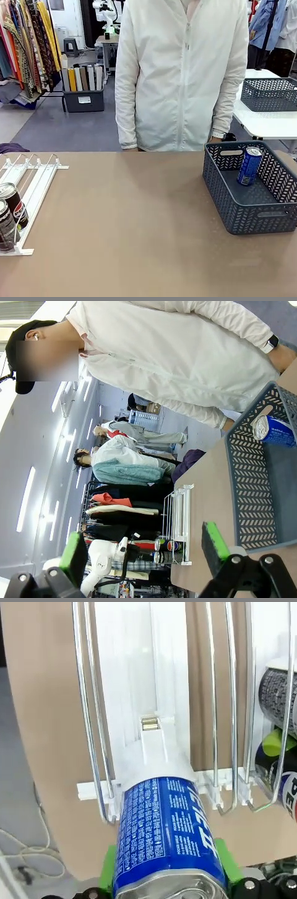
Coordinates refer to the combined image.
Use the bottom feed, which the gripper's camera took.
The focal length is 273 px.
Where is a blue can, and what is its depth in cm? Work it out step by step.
Position in the image: (166, 826)
Opposite edges: (116, 861), (216, 849)
Span in the image = √((216 - 116)² + (861 - 849)²) = 101 px
Real span ≈ 4.6 cm
Distance from the camera = focal length · real span / span in the image = 273 · 4.6 / 101 = 12.4 cm
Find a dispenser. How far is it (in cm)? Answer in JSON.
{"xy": [141, 699], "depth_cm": 20.4}
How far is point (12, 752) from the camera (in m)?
1.141
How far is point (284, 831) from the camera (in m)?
0.291
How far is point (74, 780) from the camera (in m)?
0.239
